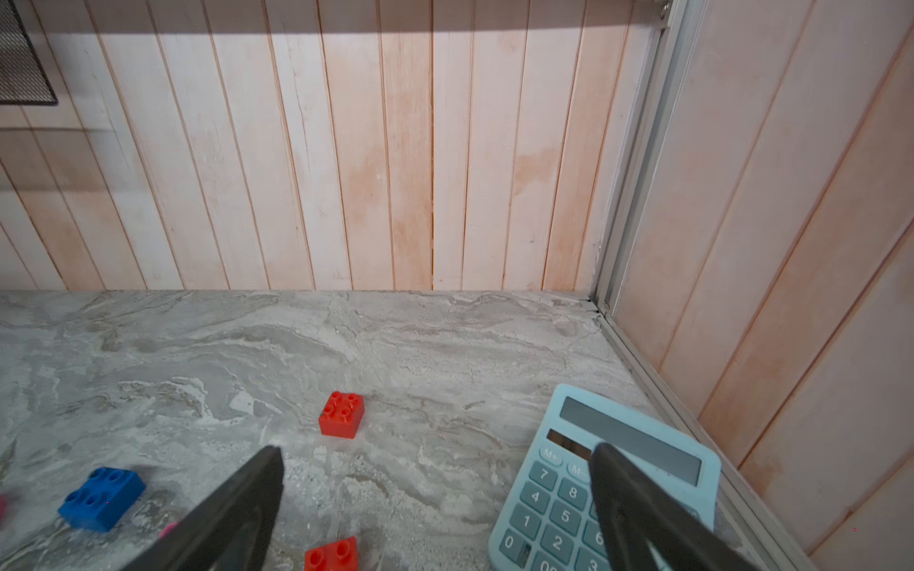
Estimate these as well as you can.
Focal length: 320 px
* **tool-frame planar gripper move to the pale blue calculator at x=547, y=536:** 0.071 m right, 0.149 m down.
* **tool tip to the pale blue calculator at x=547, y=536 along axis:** 0.057 m.
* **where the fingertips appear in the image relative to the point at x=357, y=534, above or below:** Above.
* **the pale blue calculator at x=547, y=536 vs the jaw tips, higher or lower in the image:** Lower.
